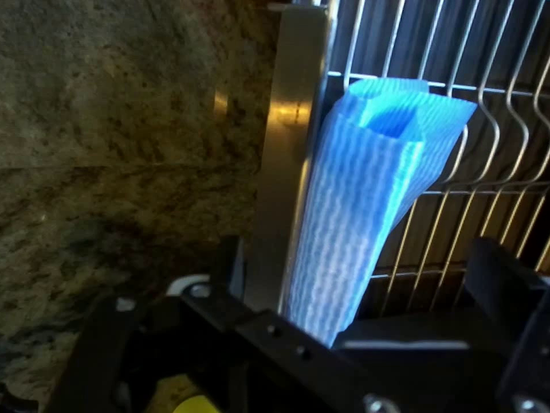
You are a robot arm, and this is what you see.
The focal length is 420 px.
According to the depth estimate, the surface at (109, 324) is 10.0 cm from the camera.
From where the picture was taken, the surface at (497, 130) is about 32.0 cm away.
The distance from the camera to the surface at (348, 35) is 28.0 cm.
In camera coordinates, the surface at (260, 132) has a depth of 34.3 cm.
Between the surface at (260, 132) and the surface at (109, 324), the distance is 26.0 cm.
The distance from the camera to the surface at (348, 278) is 23.7 cm.
